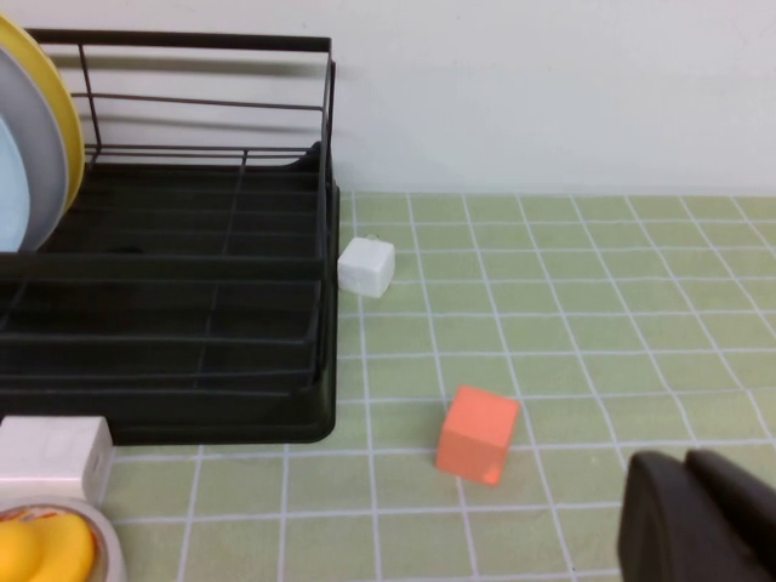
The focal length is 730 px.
In the image, does the orange block located at (478, 427) appear up or down from the white cube located at (367, 261)?
(A) up (B) down
B
Judging by the image, which way, down or up, should the yellow plate located at (22, 47) go to reach the orange block located at (478, 427)?
(A) up (B) down
B
Horizontally in the image, is the white cube located at (367, 261) on the left or the right of the yellow plate located at (22, 47)?
(A) right (B) left
A
Horizontally, relative to the orange block located at (478, 427), is the yellow plate located at (22, 47) left or right in the picture?
(A) left (B) right
A
